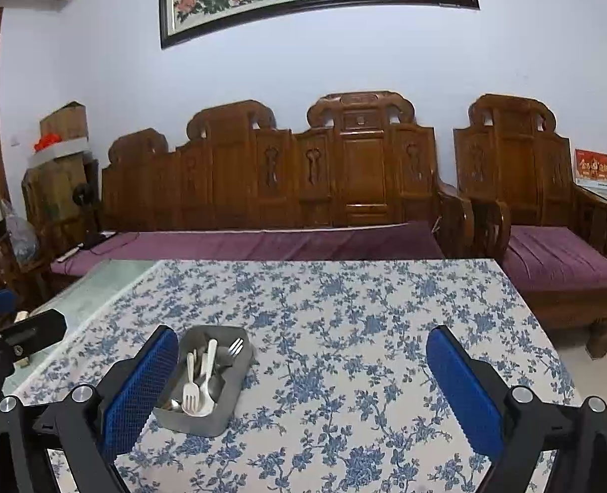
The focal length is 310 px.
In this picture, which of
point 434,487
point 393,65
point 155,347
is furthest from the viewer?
point 393,65

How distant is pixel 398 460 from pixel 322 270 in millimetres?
564

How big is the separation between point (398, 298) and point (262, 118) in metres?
1.213

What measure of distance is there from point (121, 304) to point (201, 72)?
4.507 feet

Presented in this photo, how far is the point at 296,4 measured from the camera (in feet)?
4.051

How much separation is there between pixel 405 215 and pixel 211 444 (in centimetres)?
128.0

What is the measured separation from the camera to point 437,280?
0.709 m

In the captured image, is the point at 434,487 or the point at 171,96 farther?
the point at 171,96

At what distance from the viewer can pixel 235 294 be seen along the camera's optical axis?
74.7 cm

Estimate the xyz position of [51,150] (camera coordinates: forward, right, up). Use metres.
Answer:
(1.450, -1.670, 0.637)

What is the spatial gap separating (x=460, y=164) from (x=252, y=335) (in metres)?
1.256

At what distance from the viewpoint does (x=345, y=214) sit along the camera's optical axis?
4.802 feet

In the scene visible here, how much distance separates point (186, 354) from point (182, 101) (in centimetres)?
157.1

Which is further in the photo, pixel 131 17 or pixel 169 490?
pixel 131 17

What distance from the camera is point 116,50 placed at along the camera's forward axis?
1.511 m

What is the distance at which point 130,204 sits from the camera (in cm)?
177.5

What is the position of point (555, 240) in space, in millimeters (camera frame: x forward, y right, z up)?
(1009, 1105, 25)

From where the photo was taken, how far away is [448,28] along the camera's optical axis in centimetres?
112.2

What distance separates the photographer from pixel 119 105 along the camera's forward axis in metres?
1.665

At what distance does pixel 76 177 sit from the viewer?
5.531 feet

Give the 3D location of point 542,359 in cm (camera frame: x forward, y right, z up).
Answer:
(39.8, 42.9, -20.3)

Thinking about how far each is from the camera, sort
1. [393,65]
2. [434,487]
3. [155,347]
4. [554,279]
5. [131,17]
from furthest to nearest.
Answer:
[131,17], [393,65], [554,279], [434,487], [155,347]

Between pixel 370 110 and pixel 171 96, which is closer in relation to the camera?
pixel 370 110
